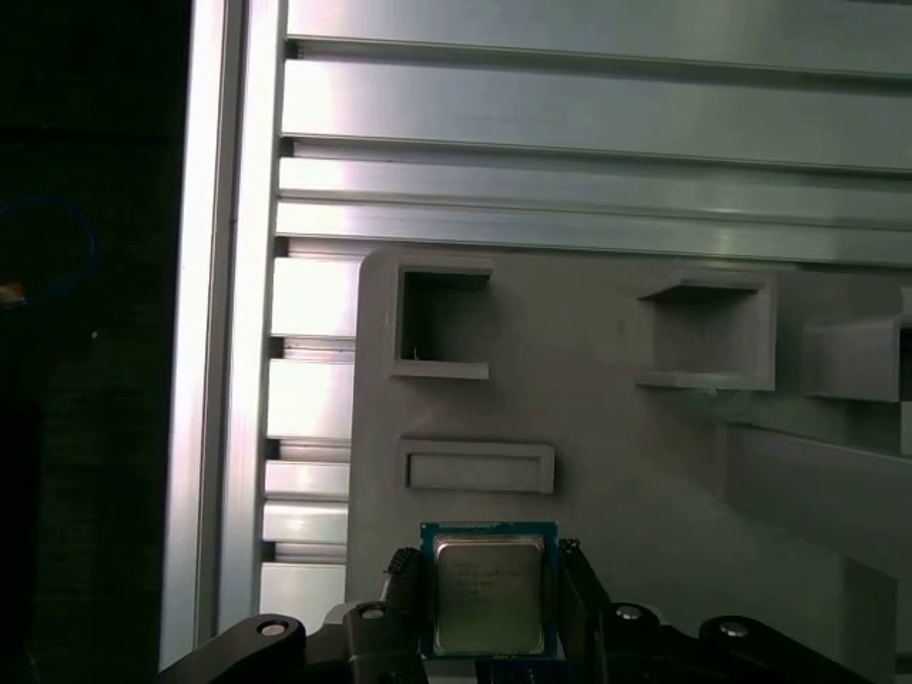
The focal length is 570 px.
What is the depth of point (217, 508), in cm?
22.1
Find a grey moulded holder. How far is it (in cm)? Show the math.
Location: (852, 359)
Opposite edges: (857, 319), (857, 399)
Span in the image = 399 − 319 = 80 px
Real span ≈ 2.8 cm
Depth = focal length × real span ÷ span in the image = 570 × 2.8 ÷ 80 = 19.9 cm
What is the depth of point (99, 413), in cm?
104.8
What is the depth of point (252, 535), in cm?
22.0
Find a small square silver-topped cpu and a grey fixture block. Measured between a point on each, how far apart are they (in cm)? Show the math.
Small square silver-topped cpu: at (489, 576), depth ≈ 14.4 cm
Grey fixture block: at (479, 466), depth ≈ 20.7 cm
Difference in the image plane ≈ 1.5 cm
Depth difference = 20.7 − 14.4 = 6.3 cm
Distance = √(difference in the image plane² + depth difference²) = √(1.5² + 6.3²) = 6.5 cm
